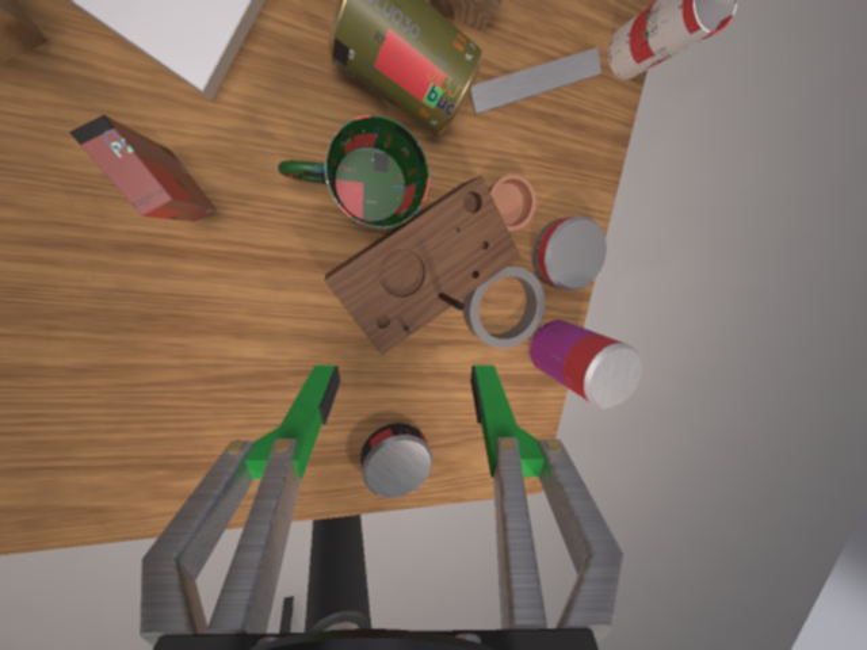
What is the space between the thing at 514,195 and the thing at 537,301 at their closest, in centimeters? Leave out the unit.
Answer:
3.9
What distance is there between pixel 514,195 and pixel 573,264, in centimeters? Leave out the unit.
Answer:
10.5
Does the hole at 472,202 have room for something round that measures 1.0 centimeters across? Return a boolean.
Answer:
true
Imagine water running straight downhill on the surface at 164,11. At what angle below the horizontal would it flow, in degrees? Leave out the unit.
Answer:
0
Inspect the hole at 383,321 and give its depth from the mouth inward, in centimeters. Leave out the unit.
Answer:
0.7
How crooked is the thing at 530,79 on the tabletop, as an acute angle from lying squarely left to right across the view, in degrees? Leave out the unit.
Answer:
19
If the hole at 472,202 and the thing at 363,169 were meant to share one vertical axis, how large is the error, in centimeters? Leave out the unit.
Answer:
9.1
